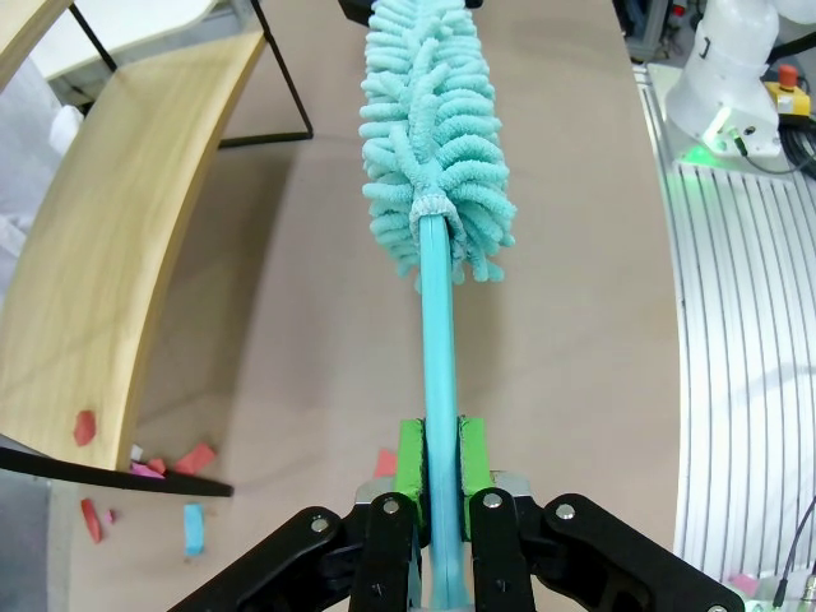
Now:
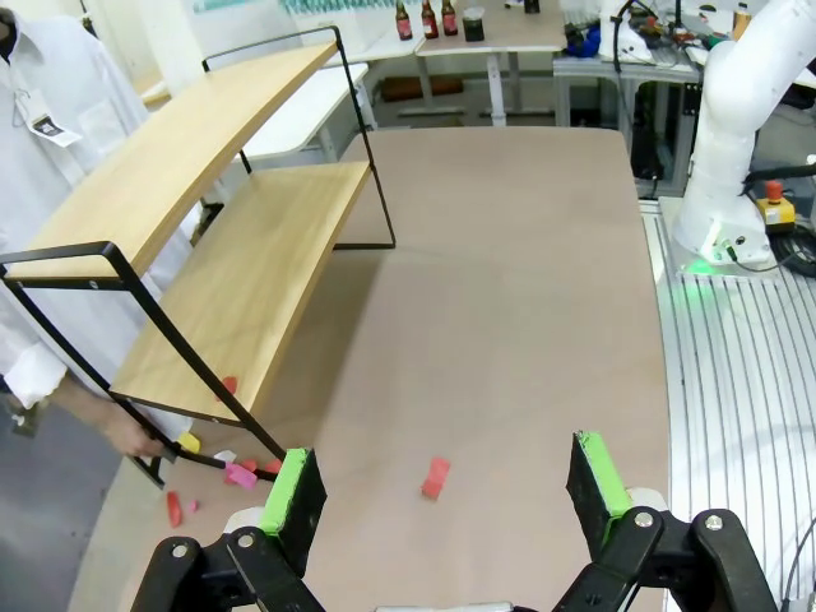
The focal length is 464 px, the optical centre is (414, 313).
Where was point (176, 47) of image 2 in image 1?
out of view
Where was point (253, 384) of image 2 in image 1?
[113, 420]
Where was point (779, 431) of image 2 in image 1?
[788, 372]
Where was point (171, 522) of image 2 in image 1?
[92, 536]
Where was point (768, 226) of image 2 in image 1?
[780, 116]
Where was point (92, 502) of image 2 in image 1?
hidden
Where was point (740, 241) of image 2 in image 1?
[749, 131]
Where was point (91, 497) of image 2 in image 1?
hidden
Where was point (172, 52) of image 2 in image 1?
out of view
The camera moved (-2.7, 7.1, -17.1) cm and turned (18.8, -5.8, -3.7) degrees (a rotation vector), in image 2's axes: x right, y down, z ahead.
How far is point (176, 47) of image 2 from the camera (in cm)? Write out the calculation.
In image 1: out of view, so can't triangulate
Estimated depth ≈ 154.0 cm
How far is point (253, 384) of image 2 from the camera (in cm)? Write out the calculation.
In image 1: (113, 420)
Lens distortion: too large to triangulate
Estimated depth ≈ 40.2 cm
